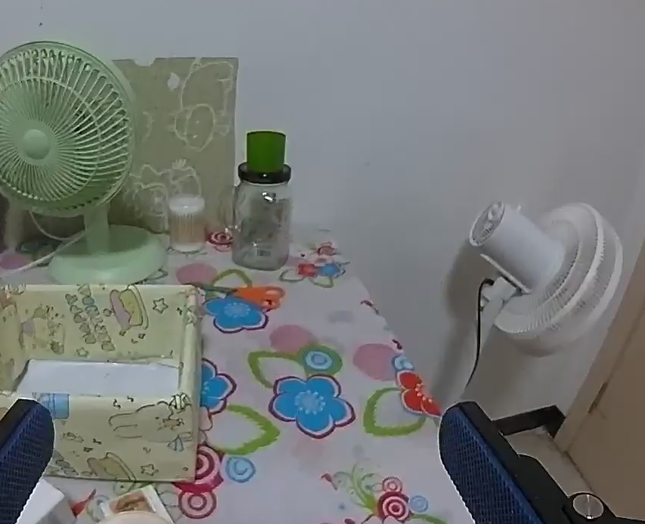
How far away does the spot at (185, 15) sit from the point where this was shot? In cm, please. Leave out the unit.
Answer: 59.4
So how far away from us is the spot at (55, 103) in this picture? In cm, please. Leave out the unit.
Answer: 41.3
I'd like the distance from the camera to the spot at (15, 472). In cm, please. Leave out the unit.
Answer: 7.3
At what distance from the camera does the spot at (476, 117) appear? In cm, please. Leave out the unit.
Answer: 79.8
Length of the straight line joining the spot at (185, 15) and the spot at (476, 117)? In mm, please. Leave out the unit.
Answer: 529
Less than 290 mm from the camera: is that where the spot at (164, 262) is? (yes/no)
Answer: No.
